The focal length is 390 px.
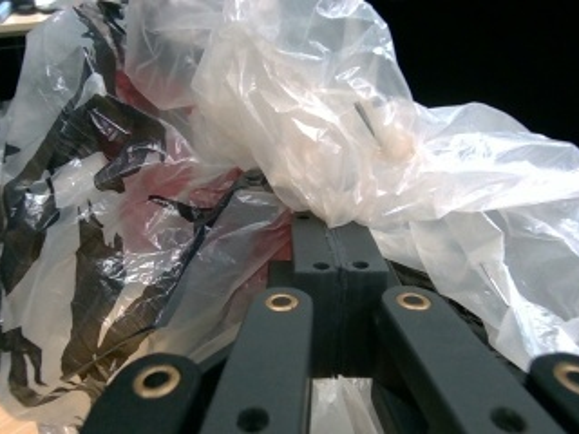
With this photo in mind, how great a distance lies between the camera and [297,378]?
54 millimetres

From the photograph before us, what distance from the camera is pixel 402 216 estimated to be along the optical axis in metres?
0.113

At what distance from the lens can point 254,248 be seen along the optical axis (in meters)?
0.118

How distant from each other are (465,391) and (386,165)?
71 mm

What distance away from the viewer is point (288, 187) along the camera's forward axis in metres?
0.102

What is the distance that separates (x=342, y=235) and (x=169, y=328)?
60 mm

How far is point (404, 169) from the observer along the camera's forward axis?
0.372 feet

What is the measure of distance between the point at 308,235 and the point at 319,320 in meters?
0.022

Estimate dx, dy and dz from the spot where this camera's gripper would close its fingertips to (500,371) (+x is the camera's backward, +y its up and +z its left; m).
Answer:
(0.057, -0.015, -0.021)

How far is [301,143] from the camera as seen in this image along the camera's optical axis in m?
0.101

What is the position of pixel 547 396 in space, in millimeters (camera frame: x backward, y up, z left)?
(-54, -25, -35)

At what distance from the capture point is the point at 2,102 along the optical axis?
4.398 feet

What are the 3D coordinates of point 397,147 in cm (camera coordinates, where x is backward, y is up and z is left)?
(-11.2, 2.0, -3.1)

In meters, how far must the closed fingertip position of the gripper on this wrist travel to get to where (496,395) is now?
0.066

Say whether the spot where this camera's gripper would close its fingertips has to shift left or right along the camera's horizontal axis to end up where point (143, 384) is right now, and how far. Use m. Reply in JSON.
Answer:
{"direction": "left", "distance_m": 0.030}

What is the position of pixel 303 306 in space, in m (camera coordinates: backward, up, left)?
(-0.070, -0.016, -0.002)

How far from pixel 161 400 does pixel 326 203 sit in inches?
2.44

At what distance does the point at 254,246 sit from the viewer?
118mm

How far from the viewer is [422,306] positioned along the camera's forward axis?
7.2cm
